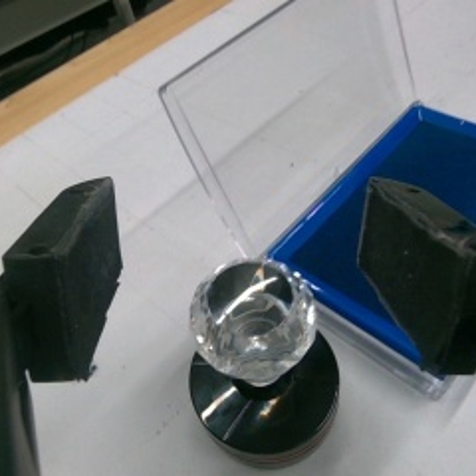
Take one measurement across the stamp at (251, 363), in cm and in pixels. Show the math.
Physical size ≈ 5.1 cm
Opposite edges: (191, 363), (336, 363)
Size in pixels = 336 - 191 = 145 px
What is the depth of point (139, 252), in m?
0.22
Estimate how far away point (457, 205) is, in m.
0.19
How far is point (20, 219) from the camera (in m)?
0.25
